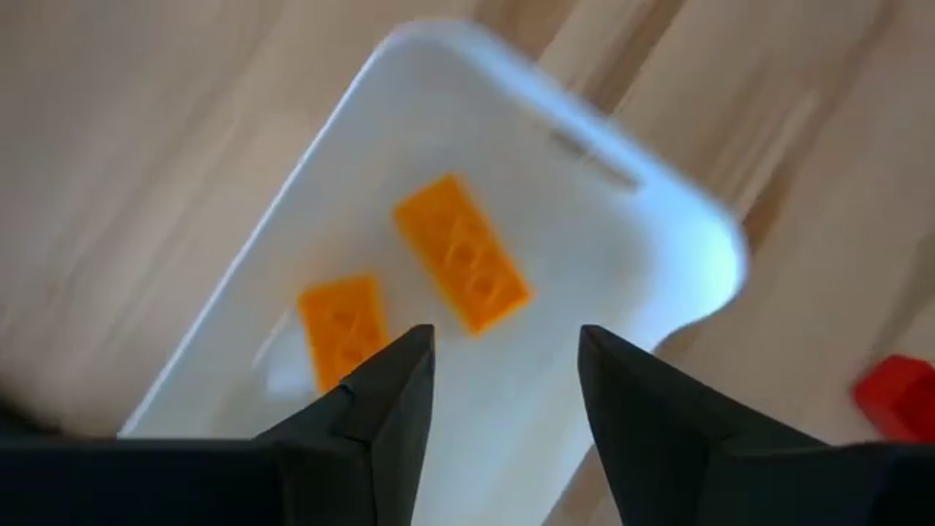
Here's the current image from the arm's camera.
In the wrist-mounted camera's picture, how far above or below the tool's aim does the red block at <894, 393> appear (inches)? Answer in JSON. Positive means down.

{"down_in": 3.4}

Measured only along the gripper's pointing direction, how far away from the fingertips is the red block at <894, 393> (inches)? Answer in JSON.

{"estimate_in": 4.2}

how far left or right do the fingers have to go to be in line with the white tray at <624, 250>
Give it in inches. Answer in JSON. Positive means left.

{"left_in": -2.6}

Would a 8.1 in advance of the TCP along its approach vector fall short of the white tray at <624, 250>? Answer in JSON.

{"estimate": false}

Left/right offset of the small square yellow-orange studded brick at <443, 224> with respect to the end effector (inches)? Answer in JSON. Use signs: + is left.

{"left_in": 0.9}

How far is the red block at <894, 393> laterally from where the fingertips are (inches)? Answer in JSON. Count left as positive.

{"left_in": -8.1}

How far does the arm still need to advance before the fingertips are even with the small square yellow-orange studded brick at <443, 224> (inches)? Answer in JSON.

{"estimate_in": 3.9}

